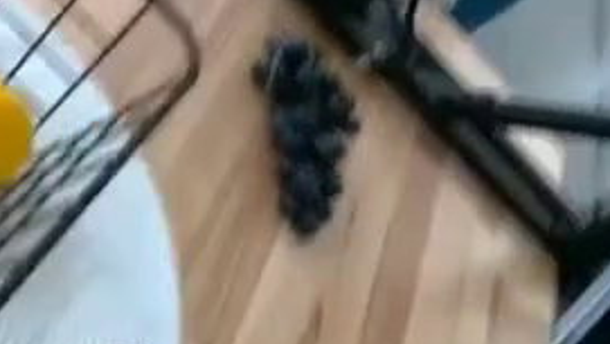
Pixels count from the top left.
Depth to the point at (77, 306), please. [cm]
36.2 centimetres

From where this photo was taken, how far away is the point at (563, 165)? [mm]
820 millimetres

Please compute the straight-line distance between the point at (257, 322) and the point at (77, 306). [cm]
12.1 centimetres

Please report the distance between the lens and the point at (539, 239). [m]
0.747 metres

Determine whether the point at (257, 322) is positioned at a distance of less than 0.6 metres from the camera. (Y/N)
Y

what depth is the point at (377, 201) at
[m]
0.585 metres

